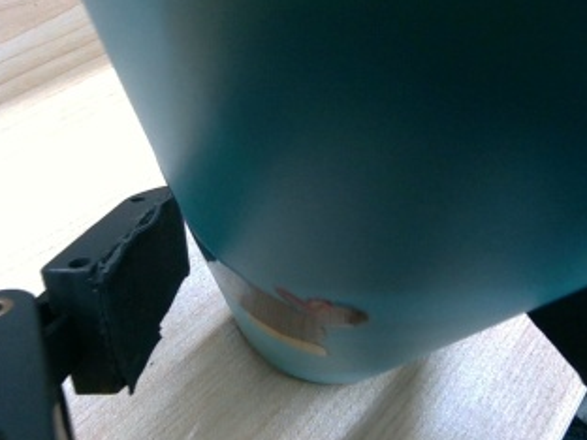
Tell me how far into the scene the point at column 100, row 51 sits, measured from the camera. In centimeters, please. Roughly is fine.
18 centimeters.
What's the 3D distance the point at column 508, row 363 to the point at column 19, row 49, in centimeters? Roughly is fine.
22 centimeters.
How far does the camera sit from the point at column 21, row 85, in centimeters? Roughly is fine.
16 centimeters.
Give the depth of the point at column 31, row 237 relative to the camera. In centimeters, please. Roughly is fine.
13 centimeters.
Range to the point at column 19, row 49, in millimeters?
173 millimeters.
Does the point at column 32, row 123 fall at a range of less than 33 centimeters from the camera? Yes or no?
Yes.
